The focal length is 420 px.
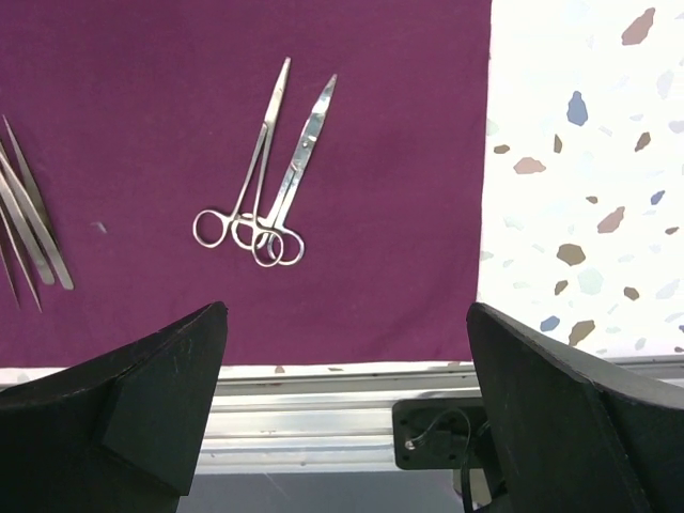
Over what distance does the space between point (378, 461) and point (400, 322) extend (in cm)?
14.5

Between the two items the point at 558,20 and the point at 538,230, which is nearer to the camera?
the point at 558,20

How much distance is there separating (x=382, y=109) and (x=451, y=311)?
15.7cm

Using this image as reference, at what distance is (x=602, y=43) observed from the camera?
0.252 m

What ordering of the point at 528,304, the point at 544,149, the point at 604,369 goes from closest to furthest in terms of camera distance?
the point at 604,369
the point at 544,149
the point at 528,304

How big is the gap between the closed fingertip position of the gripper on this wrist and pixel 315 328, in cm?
19.1

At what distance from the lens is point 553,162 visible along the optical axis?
0.280 m

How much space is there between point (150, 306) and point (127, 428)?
0.915 feet

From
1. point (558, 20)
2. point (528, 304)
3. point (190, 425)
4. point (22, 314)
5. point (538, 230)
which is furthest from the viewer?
point (22, 314)

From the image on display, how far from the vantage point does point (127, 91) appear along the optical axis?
0.906 feet

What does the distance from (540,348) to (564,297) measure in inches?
9.75

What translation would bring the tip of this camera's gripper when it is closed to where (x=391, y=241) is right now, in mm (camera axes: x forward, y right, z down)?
(155, 31, -34)

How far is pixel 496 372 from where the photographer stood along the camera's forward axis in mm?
121

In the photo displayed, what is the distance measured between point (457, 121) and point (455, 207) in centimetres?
5.8

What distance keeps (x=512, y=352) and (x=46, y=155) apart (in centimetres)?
33.3

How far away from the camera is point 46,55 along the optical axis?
0.888 feet

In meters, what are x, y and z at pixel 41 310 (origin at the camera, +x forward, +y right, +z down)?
(0.344, -0.256, 0.039)

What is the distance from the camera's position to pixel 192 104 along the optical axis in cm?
27.7

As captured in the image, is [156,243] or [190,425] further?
[156,243]

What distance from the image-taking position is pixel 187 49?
26.5 cm

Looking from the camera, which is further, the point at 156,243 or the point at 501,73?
the point at 156,243

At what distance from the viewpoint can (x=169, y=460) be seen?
102 mm

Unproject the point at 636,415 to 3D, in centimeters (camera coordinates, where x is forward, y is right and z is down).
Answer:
(6.2, 4.3, 2.3)

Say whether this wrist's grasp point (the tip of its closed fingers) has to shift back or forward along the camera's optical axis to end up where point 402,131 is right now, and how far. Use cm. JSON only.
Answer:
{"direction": "forward", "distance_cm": 12.7}

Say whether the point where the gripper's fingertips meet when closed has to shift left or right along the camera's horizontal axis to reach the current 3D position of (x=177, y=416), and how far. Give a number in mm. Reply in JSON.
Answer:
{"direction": "left", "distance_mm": 43}

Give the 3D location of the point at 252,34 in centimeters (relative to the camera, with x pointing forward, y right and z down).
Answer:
(26.0, -6.1, -14.2)

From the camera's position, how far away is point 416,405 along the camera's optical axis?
0.353 metres
